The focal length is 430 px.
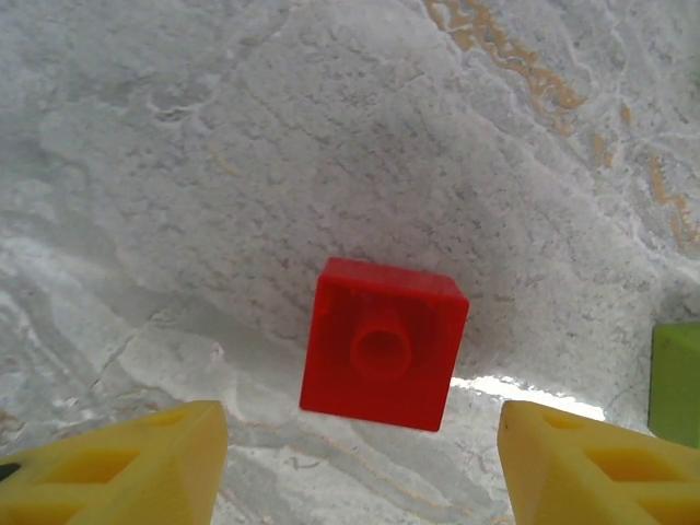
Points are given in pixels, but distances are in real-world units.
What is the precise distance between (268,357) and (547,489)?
7.5 cm

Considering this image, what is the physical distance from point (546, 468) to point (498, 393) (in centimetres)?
4.8

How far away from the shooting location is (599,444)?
0.225 feet

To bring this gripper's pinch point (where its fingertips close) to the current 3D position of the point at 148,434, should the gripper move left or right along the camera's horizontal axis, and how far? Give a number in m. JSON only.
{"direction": "left", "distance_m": 0.037}

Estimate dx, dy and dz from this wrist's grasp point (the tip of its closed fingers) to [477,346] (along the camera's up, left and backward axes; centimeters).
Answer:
(1.3, -3.1, -2.2)

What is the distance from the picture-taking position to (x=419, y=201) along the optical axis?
0.107 meters

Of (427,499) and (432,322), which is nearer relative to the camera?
(432,322)

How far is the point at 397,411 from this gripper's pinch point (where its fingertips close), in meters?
0.009

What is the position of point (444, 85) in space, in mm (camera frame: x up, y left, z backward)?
(42, -21, -101)

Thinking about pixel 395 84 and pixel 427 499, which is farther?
pixel 427 499

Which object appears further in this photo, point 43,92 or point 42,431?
point 42,431

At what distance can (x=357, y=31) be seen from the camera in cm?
9.9

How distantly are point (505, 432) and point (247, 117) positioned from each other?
0.092 meters

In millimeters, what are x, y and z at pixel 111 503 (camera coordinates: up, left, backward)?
(-31, 31, -55)

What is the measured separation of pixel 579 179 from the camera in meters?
0.104

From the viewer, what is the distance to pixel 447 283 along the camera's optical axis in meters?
0.101

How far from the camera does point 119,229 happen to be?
11.2cm

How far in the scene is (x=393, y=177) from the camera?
106 mm

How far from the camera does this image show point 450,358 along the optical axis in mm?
92

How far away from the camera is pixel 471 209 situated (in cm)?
10.7

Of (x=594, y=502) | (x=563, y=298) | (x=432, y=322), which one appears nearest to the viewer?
(x=594, y=502)

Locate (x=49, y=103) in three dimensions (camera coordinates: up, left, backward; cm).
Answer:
(4.0, 7.6, -10.6)

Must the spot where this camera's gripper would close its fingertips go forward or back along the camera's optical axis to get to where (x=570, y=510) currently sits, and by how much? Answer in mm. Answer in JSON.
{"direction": "back", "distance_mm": 30}

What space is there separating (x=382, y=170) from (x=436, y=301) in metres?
0.037

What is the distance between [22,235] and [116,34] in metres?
0.058

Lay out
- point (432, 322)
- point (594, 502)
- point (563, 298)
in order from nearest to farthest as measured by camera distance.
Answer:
point (594, 502), point (432, 322), point (563, 298)

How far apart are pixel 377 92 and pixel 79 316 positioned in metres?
0.100
